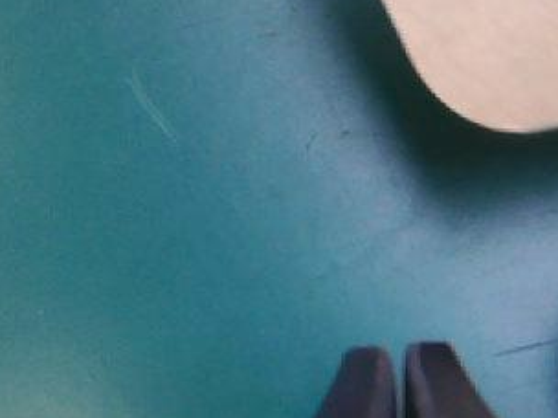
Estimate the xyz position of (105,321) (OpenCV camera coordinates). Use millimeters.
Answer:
(-37, 24, 204)

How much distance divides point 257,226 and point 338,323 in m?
0.028

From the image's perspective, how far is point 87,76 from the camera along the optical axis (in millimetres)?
214

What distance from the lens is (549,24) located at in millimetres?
145

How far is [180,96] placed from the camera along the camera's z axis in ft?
0.690

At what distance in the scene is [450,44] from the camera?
0.149m

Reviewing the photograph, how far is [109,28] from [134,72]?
0.012 metres

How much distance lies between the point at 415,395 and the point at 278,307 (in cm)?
10.0

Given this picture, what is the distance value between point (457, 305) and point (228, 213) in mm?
54

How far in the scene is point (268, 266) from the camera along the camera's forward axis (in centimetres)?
20.1

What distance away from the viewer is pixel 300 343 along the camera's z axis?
198 mm

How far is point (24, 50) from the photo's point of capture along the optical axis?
21.7 cm

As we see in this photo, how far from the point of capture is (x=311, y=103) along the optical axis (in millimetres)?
206

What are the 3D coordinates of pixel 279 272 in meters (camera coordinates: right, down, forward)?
(0.000, 0.014, 0.201)

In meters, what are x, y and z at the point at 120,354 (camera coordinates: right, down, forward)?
(-0.034, 0.031, 0.203)

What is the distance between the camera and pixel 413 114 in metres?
0.202

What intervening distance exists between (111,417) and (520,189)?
10.1 centimetres

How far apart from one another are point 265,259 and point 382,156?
0.035 metres
